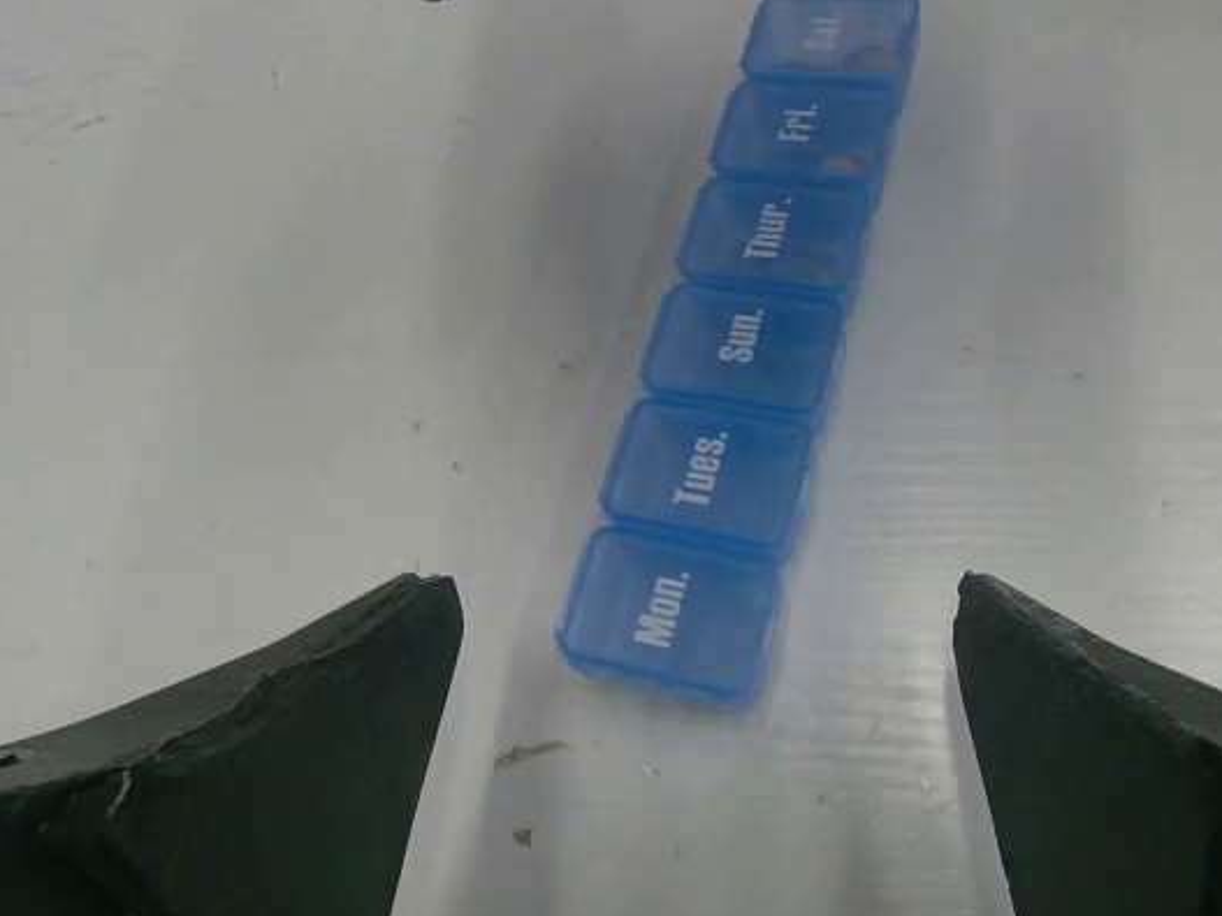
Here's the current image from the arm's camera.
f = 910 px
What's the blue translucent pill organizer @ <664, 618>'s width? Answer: About 2.7 cm.
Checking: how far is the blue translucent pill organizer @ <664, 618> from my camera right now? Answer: About 16.9 cm.
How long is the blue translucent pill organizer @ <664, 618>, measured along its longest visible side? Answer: About 3.9 cm.
